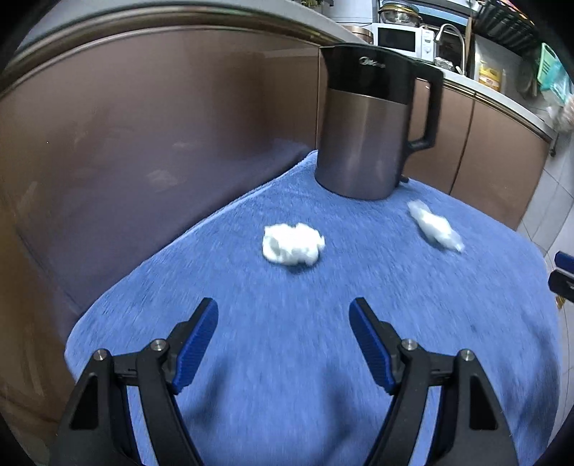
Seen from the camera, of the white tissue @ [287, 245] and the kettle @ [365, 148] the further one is the kettle.
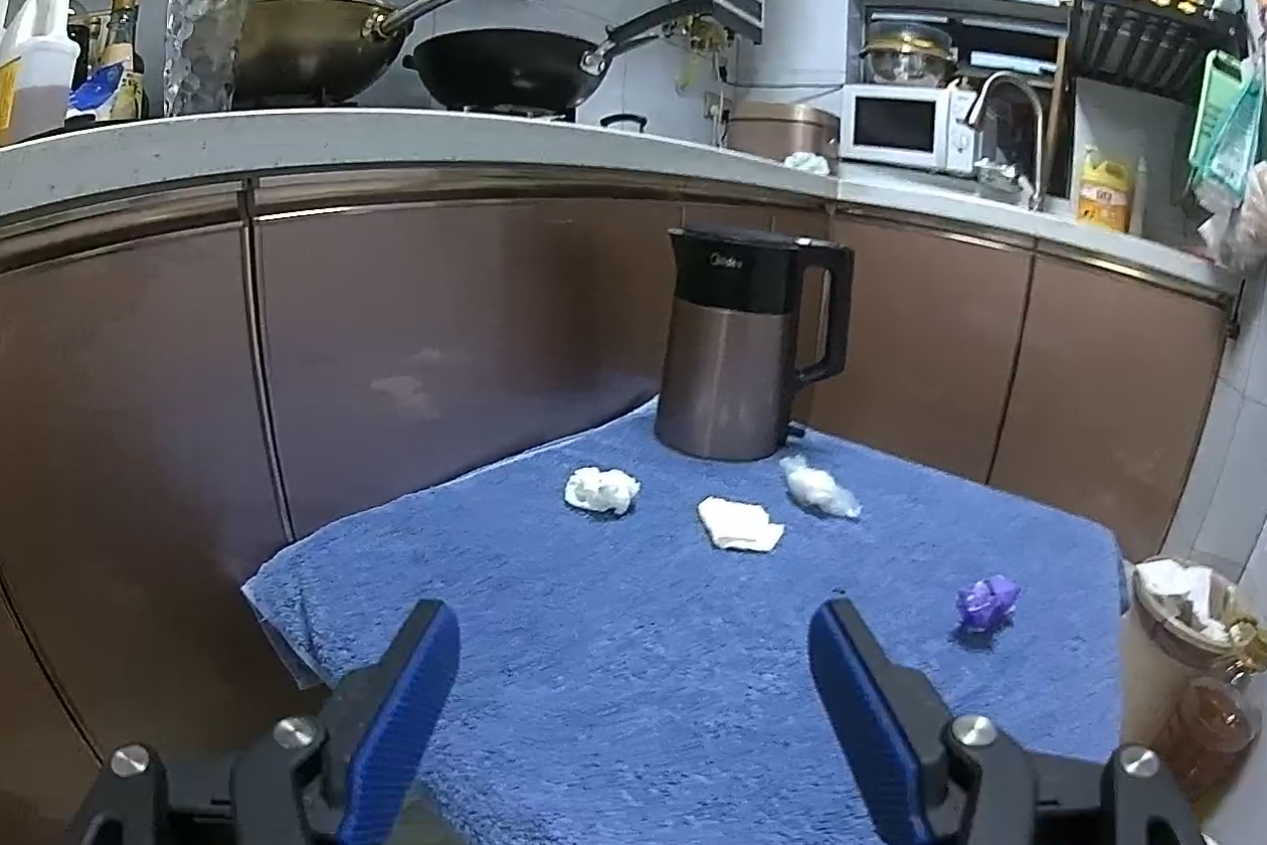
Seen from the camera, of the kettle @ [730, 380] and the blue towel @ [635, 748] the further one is the kettle.
